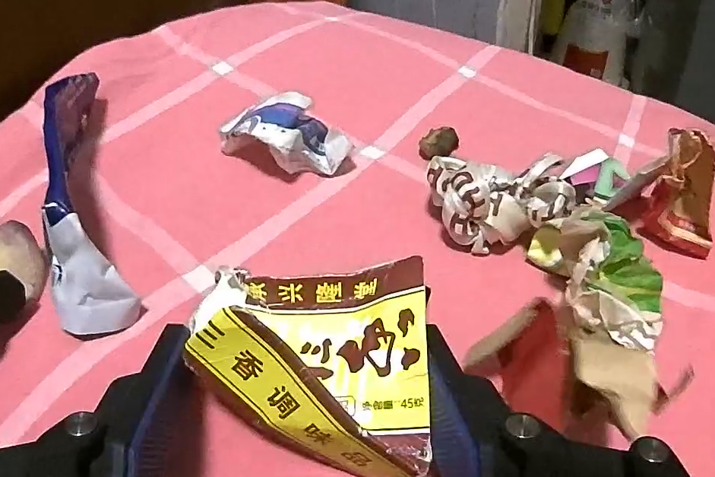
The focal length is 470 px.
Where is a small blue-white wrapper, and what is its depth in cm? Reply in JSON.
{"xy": [289, 140], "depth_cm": 18.6}
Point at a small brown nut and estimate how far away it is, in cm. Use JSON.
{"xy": [441, 141], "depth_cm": 20.9}
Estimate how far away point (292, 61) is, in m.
0.266
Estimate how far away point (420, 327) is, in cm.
10.3
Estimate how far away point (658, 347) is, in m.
0.116
